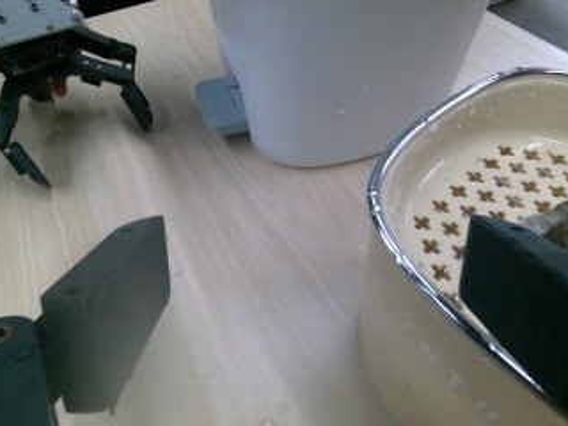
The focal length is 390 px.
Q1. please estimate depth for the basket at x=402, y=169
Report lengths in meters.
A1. Roughly 0.150 meters.

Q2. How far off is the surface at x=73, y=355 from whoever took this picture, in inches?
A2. Roughly 2.5 inches.

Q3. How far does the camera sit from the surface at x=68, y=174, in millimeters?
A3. Roughly 323 millimeters.

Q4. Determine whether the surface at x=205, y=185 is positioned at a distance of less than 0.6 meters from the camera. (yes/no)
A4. Yes.

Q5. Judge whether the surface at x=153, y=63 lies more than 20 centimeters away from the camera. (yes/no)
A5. Yes.

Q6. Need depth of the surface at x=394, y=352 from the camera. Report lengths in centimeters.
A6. Roughly 16.1 centimeters.

